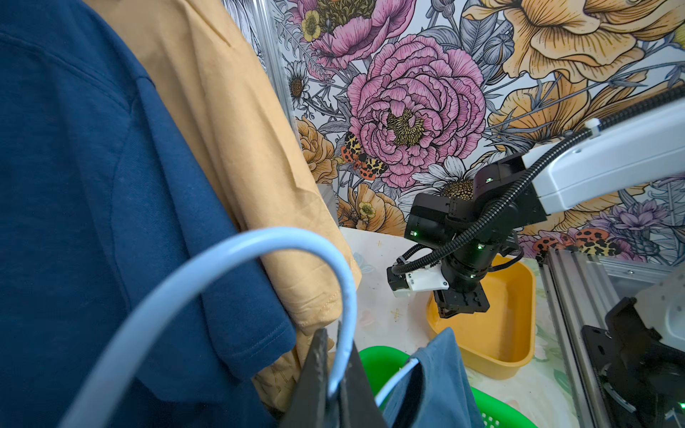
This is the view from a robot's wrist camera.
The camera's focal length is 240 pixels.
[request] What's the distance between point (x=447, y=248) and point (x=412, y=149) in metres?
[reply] 0.428 m.
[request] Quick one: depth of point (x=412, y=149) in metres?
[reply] 0.655 m.
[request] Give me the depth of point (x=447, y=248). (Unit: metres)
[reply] 0.282 m.
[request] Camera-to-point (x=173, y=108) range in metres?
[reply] 0.151 m.
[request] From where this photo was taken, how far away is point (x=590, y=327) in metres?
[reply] 0.437 m.
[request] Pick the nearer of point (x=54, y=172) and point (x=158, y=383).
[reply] Point (x=54, y=172).
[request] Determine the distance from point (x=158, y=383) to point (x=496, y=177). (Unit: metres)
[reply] 0.372 m.
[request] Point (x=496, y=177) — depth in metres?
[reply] 0.283 m.
